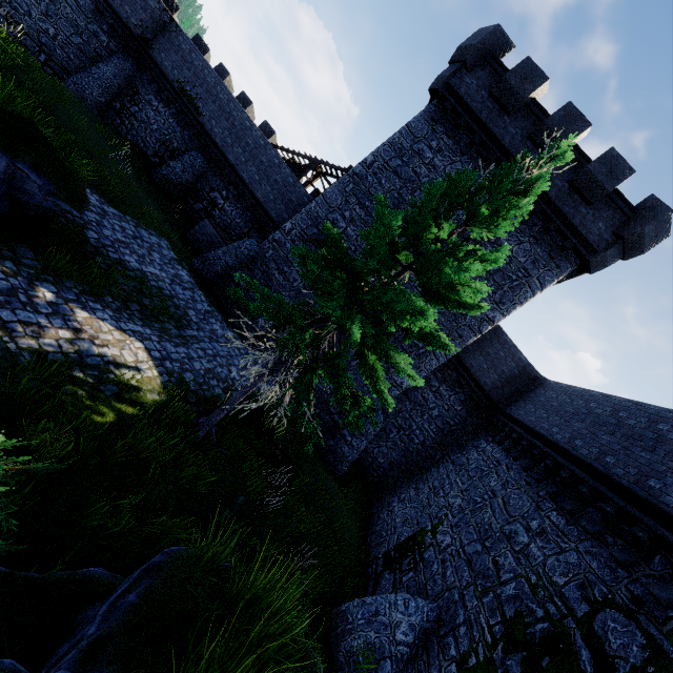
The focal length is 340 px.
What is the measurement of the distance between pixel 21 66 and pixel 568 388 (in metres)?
26.2

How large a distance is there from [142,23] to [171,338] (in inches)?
908

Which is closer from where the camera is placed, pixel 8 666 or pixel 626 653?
pixel 8 666

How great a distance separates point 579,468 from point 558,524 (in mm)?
1707

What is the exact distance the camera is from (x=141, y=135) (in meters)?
22.0

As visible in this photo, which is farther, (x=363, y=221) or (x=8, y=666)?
(x=363, y=221)

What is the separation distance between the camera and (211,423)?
28.2 feet

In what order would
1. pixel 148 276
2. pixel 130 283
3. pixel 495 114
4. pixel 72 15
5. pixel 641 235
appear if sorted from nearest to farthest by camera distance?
pixel 130 283 < pixel 148 276 < pixel 641 235 < pixel 495 114 < pixel 72 15

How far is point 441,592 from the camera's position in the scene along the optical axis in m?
9.12

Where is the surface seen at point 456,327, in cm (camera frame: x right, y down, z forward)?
(537, -40, 1500)

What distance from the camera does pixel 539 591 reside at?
7.29 metres

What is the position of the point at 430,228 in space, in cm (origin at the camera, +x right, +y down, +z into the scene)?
(187, -214, 669)

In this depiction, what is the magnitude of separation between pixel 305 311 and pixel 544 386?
13.2 m

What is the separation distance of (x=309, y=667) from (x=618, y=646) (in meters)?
5.22

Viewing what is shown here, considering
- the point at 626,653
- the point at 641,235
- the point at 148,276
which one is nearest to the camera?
the point at 626,653

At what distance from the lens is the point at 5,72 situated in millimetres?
12234

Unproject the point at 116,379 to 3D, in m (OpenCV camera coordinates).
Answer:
(-4.92, 0.95, 7.52)

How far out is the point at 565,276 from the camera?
591 inches

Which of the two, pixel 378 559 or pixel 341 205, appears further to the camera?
pixel 341 205

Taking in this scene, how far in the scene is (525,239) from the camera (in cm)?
1459

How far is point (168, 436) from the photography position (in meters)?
7.71

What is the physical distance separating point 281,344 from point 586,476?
28.6 ft

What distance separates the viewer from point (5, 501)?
11.5ft
